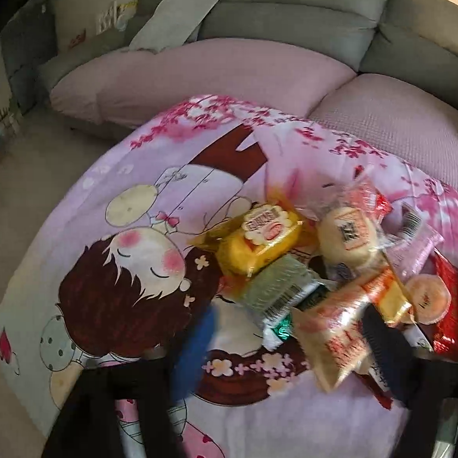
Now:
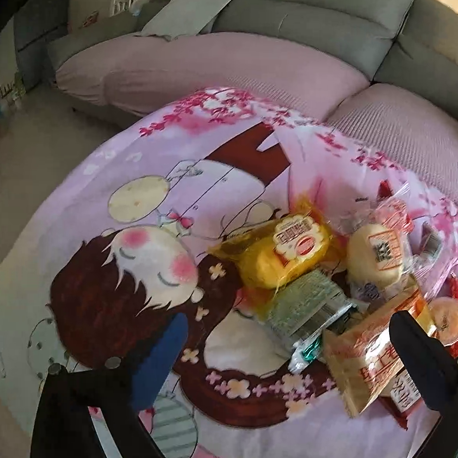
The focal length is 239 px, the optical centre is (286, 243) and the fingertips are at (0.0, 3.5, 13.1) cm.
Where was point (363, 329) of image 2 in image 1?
[327, 305]
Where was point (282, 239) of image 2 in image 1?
[251, 227]
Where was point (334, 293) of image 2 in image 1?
[302, 273]
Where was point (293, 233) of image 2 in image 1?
[261, 221]
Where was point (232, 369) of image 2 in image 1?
[216, 349]
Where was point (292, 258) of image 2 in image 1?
[259, 243]
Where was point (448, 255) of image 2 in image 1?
[427, 232]
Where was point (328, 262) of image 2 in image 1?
[304, 247]
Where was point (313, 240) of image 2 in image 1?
[281, 226]
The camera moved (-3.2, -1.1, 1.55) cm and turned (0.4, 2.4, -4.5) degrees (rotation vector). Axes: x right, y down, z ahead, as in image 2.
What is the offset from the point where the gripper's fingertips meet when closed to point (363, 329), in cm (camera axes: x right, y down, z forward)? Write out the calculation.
Match in image 1: (327, 305)
Lens distortion: too large to triangulate
Estimated depth: about 14.3 cm
Right of the camera: about 5.0 cm
Down from the camera: about 5.6 cm
Offset = (right, down, depth) - fingertips = (5.0, 5.6, 14.3) - (0.0, 3.5, 13.1) = (5.0, 2.1, 1.2) cm
Between the fingers? no
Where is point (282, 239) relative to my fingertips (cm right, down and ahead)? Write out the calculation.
Match in image 1: (251, 227)
Lens distortion: small
Corrected for the turn = (251, 227) rotated by (-0.4, -2.4, 4.5) degrees = (242, 225)
Disparity in x = 242 - 282 = -40 px
Pixels from centre = 242 - 286 = -44 px
Depth = (focal length * move right - pixels from centre * move ahead) / disparity = (239 * (-3.2) - (-44) * 1.55) / (-40) = (-764.8 - (-68.2)) / (-40) = -696.6 / (-40) = 17.4 cm
Right of the camera = (x - centre x) * depth / focal length = (282 - 286) * 17.4 / 239 = -0.3 cm
Down from the camera = (y - centre y) * depth / focal length = (239 - 243) * 17.4 / 239 = -0.3 cm
Offset = (right, down, depth) - fingertips = (-0.3, -0.3, 17.4) - (0.0, 3.5, 13.1) = (-0.3, -3.8, 4.3) cm
Between the fingers? no
